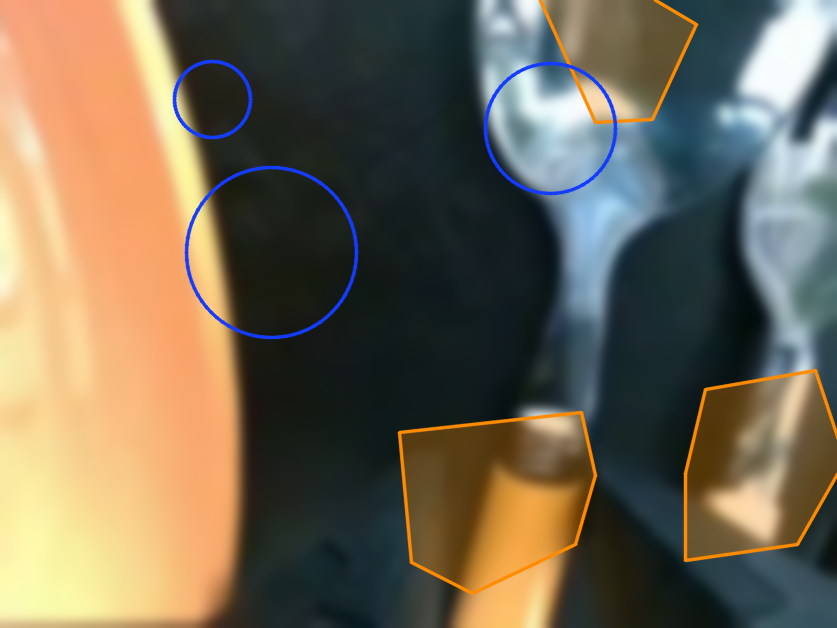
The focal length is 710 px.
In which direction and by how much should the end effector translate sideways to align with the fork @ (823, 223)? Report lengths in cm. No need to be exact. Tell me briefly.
Estimate: 4 centimeters right.
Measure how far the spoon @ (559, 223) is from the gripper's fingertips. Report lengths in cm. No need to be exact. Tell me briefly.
approx 4 centimeters
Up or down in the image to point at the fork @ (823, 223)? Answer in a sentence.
I'd say up.
